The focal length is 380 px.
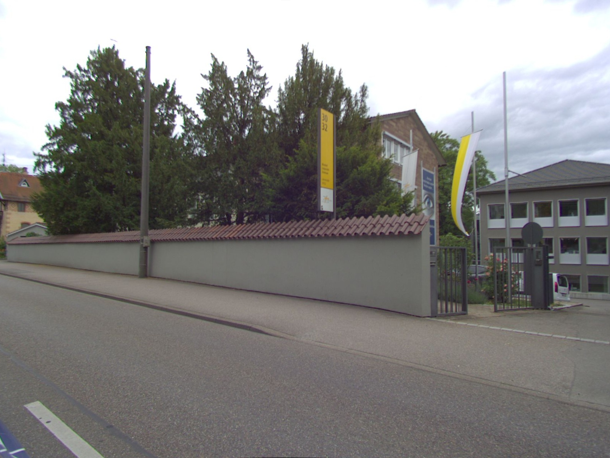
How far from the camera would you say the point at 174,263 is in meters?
13.9

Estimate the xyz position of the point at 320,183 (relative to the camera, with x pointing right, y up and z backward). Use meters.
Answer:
(0.41, 1.14, -9.82)

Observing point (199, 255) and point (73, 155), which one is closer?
point (199, 255)

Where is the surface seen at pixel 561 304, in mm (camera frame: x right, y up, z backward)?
(7810, -2242, -11984)

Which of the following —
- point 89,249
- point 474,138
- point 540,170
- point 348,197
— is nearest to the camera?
point 348,197

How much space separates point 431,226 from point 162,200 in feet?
53.1

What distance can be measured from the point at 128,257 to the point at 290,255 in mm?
9540

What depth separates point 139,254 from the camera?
15.8 meters

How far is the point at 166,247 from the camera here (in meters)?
14.4

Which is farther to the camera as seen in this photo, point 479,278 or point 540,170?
point 540,170

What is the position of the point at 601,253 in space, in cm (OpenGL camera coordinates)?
(2760, -220, -3675)

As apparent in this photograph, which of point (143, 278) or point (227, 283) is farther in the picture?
point (143, 278)

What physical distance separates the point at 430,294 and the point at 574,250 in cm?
3773

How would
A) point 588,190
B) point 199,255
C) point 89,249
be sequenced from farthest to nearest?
point 588,190 > point 89,249 > point 199,255

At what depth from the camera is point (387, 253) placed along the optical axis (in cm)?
850

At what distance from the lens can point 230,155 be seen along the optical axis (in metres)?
16.1

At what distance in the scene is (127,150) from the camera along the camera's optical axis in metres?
21.6

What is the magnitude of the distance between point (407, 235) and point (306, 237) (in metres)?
2.77

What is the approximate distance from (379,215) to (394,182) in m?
1.72

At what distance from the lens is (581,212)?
37.3 meters

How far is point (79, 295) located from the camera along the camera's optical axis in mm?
11010

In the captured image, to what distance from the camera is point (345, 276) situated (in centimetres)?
915

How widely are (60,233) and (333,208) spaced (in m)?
21.9
